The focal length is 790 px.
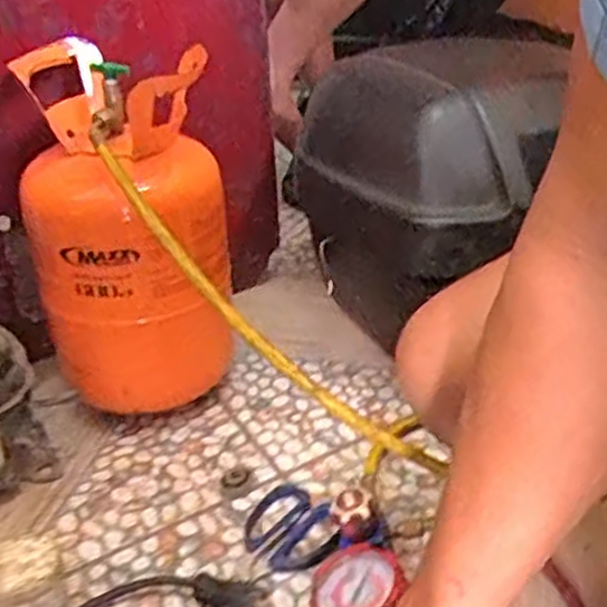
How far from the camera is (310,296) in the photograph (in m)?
1.05

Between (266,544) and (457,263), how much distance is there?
1.005 feet

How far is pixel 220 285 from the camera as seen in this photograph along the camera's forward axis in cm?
78.4

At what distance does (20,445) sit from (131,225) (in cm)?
22.4

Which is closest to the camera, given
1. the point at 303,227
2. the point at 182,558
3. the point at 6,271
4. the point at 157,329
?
the point at 182,558

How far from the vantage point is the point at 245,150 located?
970 millimetres

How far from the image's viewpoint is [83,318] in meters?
0.72

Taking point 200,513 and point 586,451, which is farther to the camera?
point 200,513

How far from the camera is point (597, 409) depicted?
0.38 m

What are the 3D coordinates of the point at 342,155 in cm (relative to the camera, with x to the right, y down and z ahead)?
(4.5, -17.1, 90.5)

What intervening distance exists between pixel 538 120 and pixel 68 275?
0.46 meters

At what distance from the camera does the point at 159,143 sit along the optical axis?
707 mm

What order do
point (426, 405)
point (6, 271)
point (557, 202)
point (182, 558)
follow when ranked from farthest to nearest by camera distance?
point (6, 271) → point (182, 558) → point (426, 405) → point (557, 202)

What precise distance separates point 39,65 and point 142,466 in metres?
0.38

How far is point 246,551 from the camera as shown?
2.189 ft

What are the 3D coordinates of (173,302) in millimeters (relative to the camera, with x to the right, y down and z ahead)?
(-120, -1, 734)

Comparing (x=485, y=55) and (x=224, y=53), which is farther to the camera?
(x=485, y=55)

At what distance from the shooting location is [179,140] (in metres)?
0.73

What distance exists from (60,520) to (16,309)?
10.53 inches

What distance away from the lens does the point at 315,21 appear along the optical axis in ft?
3.69

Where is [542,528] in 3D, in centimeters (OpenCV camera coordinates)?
(12.3, 11.5, 40.3)

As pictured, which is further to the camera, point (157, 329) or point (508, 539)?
point (157, 329)

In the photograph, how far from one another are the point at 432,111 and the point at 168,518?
0.46 meters
